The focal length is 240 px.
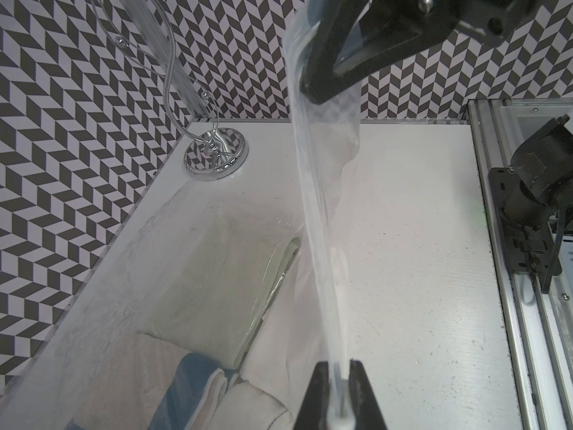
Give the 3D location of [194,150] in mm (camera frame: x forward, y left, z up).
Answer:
(586, 204, 136)

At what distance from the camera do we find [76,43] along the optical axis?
495 millimetres

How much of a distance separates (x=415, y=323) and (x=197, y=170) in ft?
1.66

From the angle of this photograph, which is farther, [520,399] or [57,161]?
[57,161]

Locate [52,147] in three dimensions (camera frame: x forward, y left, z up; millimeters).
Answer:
(479, 400, 109)

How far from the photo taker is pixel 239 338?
0.34 meters

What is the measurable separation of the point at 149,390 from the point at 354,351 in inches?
10.96

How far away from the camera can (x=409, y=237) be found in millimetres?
365

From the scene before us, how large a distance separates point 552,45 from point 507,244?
1.183 ft

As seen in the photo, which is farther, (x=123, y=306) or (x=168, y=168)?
(x=168, y=168)

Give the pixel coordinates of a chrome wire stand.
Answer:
[217,160]

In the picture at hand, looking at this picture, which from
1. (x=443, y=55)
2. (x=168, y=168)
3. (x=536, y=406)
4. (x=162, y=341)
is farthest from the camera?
(x=168, y=168)

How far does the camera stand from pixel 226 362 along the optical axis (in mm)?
330

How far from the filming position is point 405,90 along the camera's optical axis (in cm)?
50.9

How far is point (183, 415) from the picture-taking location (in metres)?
0.31

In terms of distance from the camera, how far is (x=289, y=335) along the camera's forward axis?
0.33 meters

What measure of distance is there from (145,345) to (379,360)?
0.34 m

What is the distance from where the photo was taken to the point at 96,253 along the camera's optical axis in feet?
1.75
